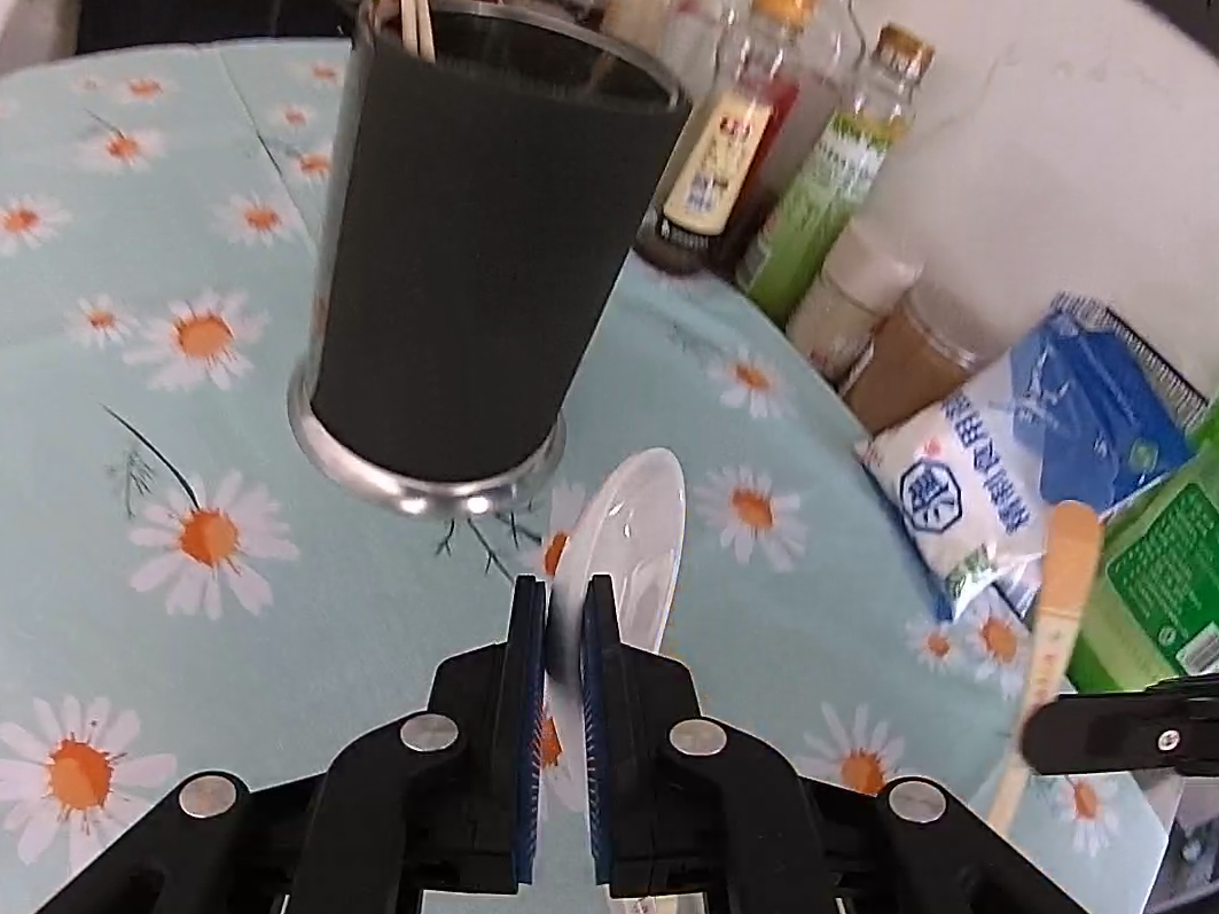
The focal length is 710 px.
Does the black holder fit in 0.2 m of space side to side?

Yes.

Tell me the distance between the black holder at column 485, row 276 and the white spoon at column 640, row 529. Roughly is fine. Tell me briefly.

Straight line: 0.09 m.

camera to the white spoon distance pls
Roughly is fine. Answer in a sentence.

It's roughly 0.15 m from the lens.

How far back from the lens is the black holder? Roughly is fine. Answer in a sentence.

The depth is 0.20 m.

